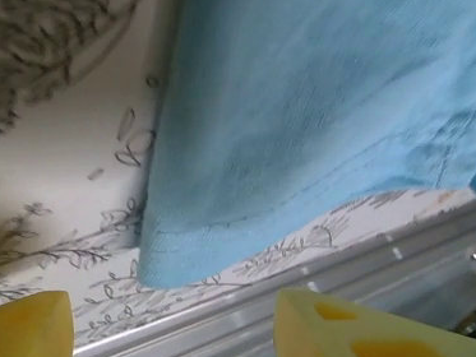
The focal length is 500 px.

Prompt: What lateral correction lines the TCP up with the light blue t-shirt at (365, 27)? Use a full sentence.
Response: The side offset from the fingertips to the light blue t-shirt at (365, 27) works out to 1.3 inches right.

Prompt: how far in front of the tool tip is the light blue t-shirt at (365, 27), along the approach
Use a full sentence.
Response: The forward offset of the light blue t-shirt at (365, 27) from the gripper's fingertips along the tool axis is 0.6 inches.

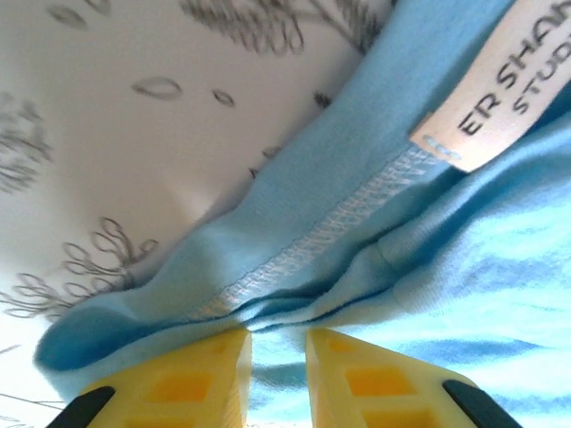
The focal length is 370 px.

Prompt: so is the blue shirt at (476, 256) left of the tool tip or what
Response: No.

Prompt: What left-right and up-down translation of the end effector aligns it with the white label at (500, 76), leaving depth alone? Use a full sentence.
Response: The horizontal and vertical correction to target the white label at (500, 76) is 1.3 inches right and 2.6 inches up.

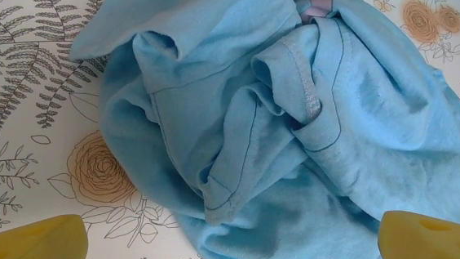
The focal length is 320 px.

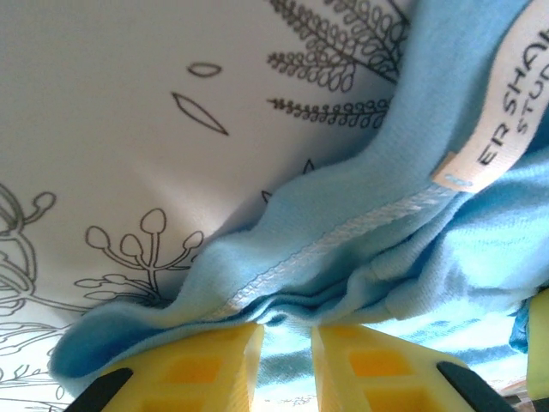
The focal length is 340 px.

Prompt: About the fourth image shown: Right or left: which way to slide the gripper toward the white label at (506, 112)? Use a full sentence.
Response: The side of the gripper that the white label at (506, 112) is on is the right.

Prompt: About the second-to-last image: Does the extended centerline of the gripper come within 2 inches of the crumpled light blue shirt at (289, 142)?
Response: Yes.

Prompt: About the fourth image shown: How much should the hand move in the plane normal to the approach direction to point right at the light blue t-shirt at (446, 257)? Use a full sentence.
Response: In the plane normal to the approach direction, the tool must move to align with the light blue t-shirt at (446, 257) by 1.4 inches right and 1.1 inches up.

